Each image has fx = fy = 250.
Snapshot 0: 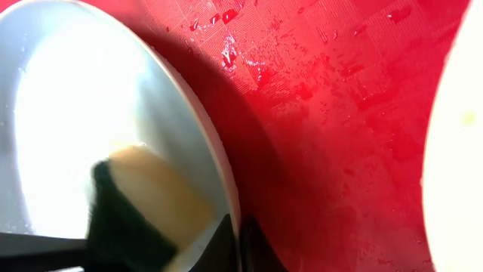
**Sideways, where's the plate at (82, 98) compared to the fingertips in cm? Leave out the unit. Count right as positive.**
-7.9

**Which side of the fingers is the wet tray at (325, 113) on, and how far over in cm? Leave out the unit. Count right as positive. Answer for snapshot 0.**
2.8

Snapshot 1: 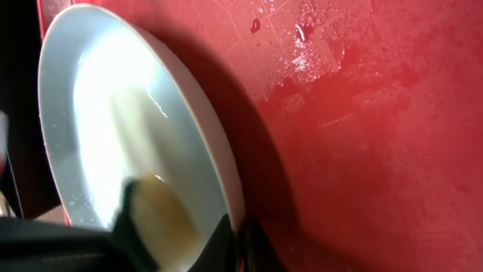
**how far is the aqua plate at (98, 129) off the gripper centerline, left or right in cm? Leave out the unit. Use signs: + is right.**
-9.0

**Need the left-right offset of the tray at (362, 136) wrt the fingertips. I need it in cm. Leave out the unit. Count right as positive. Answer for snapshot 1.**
3.6

